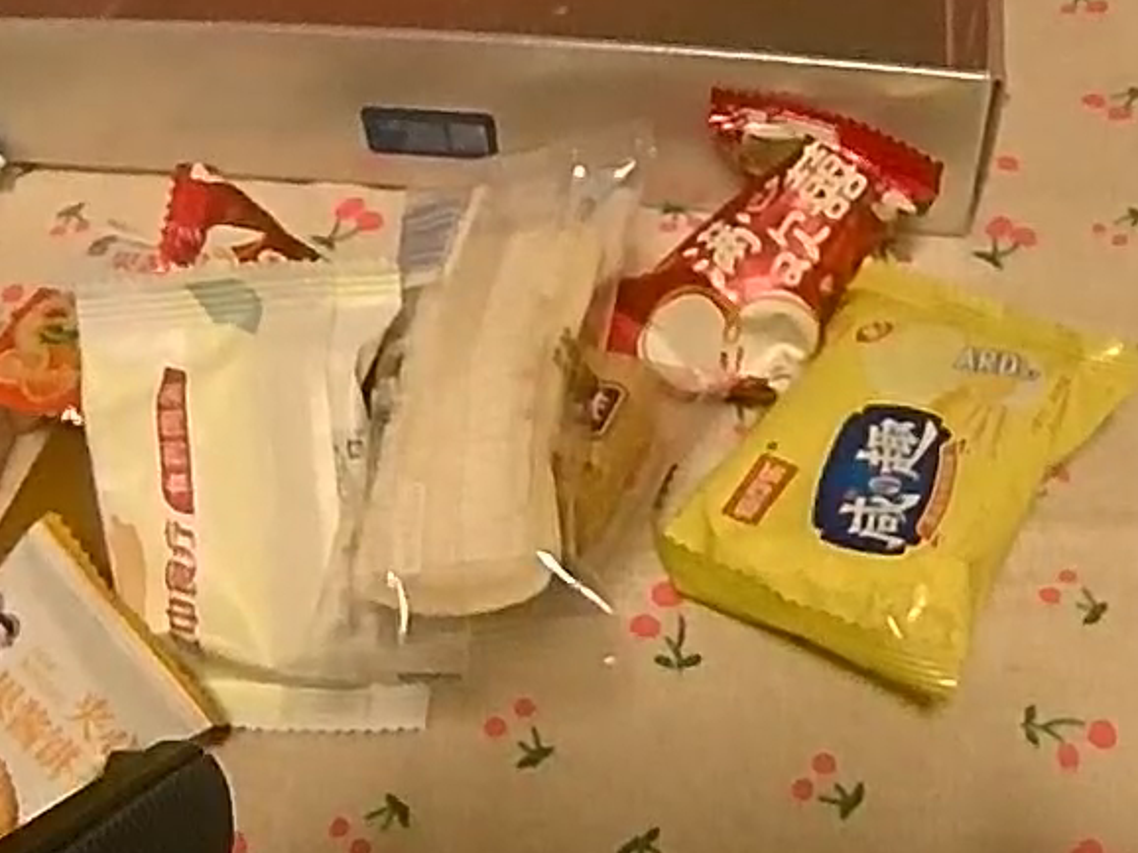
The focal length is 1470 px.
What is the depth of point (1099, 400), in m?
0.275
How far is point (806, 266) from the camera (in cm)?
29.1
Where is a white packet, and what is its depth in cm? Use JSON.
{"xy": [229, 487], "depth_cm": 25.2}
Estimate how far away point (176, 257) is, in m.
0.275
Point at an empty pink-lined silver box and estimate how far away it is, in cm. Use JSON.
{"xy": [475, 93], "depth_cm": 31.4}
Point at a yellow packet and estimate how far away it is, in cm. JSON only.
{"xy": [898, 477], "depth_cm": 25.8}
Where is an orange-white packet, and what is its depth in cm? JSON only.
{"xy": [2, 733], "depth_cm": 22.2}
